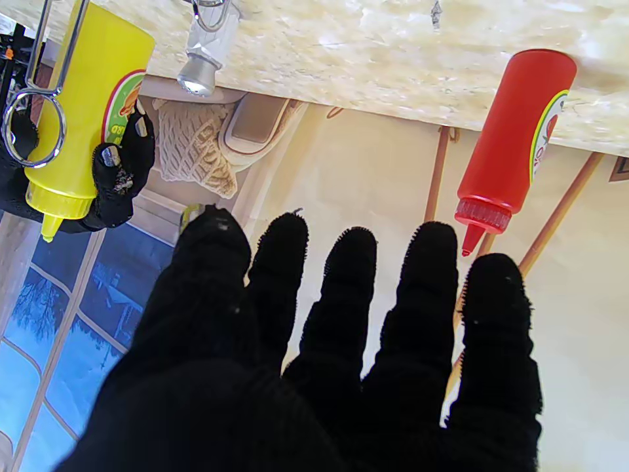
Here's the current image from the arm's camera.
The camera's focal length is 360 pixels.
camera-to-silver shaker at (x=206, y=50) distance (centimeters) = 33.6
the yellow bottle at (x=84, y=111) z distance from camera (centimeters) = 21.1
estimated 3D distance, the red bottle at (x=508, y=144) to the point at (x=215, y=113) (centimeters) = 53.7
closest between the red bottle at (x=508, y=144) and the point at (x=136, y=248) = red bottle at (x=508, y=144)
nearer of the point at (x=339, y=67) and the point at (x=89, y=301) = point at (x=339, y=67)
